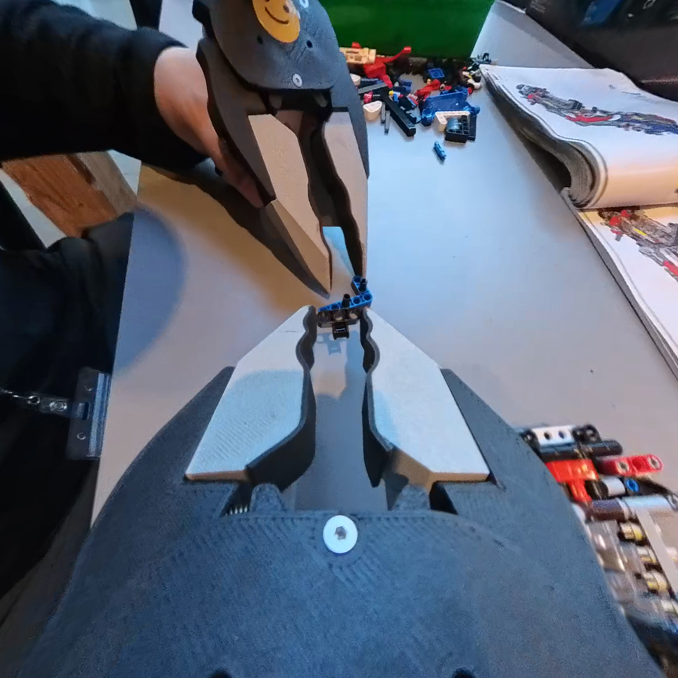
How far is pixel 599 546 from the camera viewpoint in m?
0.114

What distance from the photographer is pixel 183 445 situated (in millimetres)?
69

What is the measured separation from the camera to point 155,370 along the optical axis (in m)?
0.172

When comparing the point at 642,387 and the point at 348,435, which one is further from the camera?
the point at 642,387

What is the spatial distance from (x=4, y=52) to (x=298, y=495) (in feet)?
1.171

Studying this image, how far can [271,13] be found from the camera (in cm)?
14.5

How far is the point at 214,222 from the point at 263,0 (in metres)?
0.131

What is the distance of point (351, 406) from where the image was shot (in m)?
0.168

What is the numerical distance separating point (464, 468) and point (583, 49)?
67.2 centimetres

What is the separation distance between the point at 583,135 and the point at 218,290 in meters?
0.345

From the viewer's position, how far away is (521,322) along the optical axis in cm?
20.0

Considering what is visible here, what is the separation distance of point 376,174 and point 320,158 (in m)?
0.109

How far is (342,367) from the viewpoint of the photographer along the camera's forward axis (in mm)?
179

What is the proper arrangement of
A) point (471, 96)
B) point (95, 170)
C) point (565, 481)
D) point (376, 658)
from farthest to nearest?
1. point (95, 170)
2. point (471, 96)
3. point (565, 481)
4. point (376, 658)

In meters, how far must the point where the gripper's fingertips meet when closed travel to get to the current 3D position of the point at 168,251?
0.151

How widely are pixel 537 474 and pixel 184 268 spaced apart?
0.228 metres

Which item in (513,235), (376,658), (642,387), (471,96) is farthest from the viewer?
(471,96)

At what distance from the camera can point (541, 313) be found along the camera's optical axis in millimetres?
205

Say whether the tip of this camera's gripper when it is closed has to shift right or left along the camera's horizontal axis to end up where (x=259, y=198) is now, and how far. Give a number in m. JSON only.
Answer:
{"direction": "left", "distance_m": 0.050}

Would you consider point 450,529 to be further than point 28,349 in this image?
No

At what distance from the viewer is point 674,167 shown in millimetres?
233

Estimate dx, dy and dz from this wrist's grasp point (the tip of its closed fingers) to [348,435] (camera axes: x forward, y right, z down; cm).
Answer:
(0.8, 0.6, 6.8)

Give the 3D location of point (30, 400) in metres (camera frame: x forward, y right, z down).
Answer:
(0.182, -0.197, 0.040)

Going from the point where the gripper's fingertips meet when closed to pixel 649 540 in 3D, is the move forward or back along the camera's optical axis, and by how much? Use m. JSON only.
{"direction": "back", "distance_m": 0.039}

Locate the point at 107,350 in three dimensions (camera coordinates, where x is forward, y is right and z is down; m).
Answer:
(0.254, -0.207, 0.010)

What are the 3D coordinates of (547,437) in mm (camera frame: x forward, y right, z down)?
(148, 109, 51)

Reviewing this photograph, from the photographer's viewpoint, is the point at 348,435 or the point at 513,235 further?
the point at 513,235
